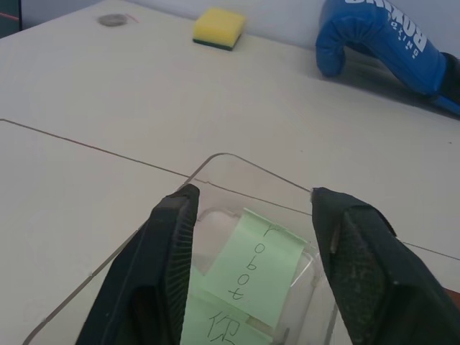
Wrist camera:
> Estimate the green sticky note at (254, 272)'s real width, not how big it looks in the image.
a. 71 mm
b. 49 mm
b.
